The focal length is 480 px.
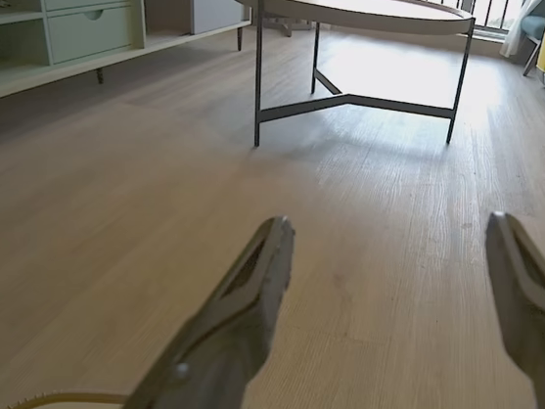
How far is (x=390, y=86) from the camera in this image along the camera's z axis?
2.19 metres

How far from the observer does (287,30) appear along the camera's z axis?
119.23 inches

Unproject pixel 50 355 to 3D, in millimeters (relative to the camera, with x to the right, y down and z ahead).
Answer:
(-325, 224, 842)

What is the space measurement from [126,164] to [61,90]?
70.5 cm

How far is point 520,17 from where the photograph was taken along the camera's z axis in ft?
10.19

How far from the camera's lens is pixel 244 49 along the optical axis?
266.5 cm

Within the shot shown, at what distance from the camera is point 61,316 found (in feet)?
3.00

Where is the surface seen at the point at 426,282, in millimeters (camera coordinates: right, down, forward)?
(312, 163, 980)

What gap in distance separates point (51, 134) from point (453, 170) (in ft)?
3.97

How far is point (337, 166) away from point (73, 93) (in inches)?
41.67

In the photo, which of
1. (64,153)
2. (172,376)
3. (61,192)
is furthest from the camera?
(64,153)

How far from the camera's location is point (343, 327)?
0.88 m

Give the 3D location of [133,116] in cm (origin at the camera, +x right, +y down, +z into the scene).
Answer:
(-45.1, -29.5, 172.5)

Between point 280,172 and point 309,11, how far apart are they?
1.486 ft

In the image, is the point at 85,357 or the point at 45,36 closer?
the point at 85,357

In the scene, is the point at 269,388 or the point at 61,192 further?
the point at 61,192

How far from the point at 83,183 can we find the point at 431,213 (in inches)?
34.21

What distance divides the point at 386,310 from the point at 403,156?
742mm

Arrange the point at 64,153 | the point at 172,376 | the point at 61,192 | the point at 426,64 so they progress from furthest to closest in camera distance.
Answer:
the point at 426,64 → the point at 64,153 → the point at 61,192 → the point at 172,376

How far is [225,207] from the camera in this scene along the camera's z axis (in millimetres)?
1226

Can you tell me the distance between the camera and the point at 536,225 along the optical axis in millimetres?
1155

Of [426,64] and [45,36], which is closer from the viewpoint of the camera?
[45,36]

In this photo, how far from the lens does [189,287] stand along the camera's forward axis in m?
0.98
